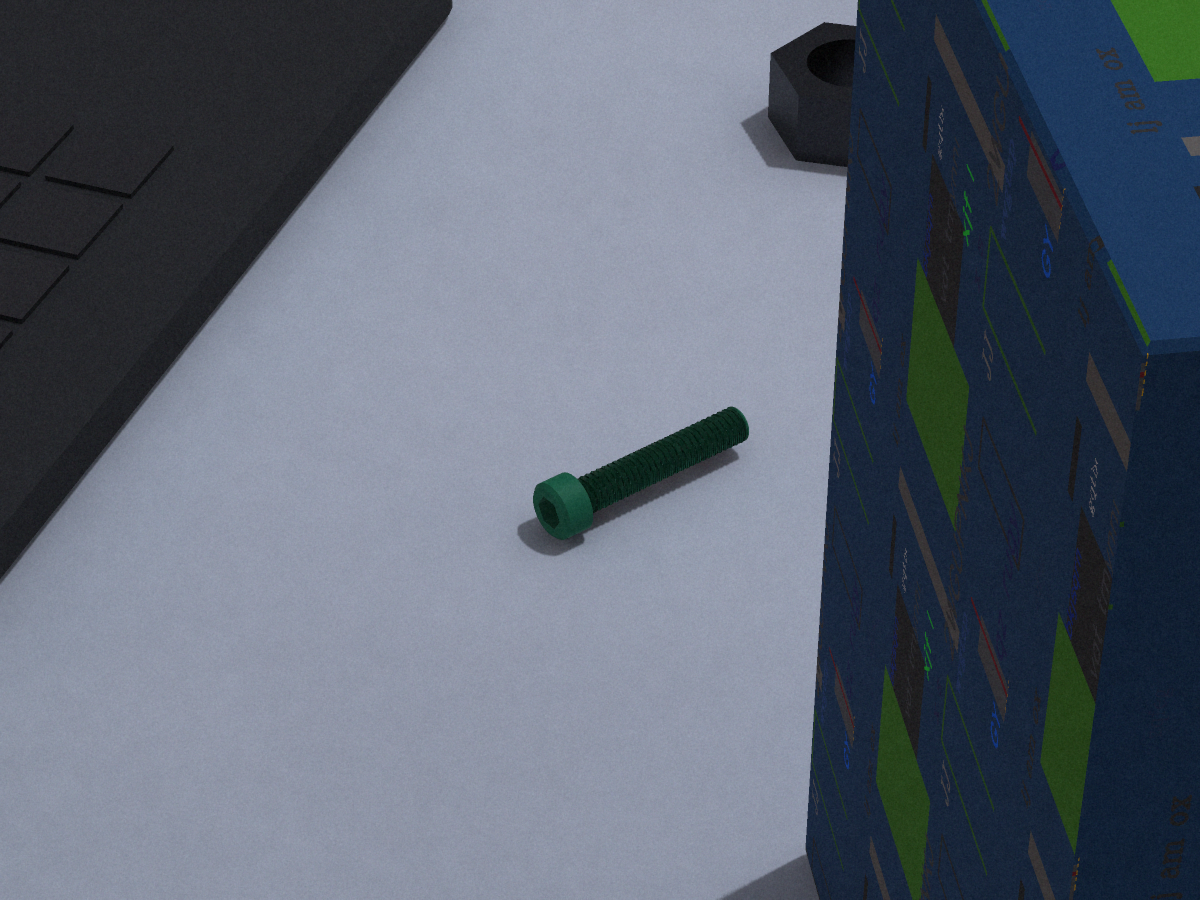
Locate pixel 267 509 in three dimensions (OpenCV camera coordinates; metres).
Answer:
(-0.051, 0.009, 0.485)

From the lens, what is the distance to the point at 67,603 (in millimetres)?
468

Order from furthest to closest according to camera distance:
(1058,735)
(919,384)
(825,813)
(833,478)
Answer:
1. (825,813)
2. (833,478)
3. (919,384)
4. (1058,735)

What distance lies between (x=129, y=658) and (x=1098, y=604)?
21.7 centimetres

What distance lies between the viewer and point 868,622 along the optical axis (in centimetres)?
37.2

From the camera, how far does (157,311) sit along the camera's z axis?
0.506 metres

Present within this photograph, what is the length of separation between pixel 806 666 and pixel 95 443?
117 millimetres

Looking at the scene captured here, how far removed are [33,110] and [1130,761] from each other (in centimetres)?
31.9

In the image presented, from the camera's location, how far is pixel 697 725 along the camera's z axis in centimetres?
44.8

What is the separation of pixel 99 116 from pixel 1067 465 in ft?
1.006

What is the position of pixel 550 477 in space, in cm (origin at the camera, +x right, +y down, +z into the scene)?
(-0.8, 0.4, 49.2)

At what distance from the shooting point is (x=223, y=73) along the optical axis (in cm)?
56.2

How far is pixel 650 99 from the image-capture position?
57.8 cm

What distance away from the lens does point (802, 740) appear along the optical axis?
446mm

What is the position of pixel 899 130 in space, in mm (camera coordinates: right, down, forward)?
(31, -33, 333)

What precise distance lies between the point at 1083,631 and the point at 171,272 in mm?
265

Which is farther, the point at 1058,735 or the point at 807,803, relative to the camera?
the point at 807,803

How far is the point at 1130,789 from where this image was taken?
28.3 cm

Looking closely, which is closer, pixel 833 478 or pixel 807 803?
pixel 833 478

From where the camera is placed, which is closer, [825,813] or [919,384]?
[919,384]

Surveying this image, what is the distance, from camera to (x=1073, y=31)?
0.953 ft

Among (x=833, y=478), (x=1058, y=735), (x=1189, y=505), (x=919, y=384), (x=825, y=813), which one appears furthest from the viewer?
(x=825, y=813)

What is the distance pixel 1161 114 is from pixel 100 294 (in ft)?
0.864
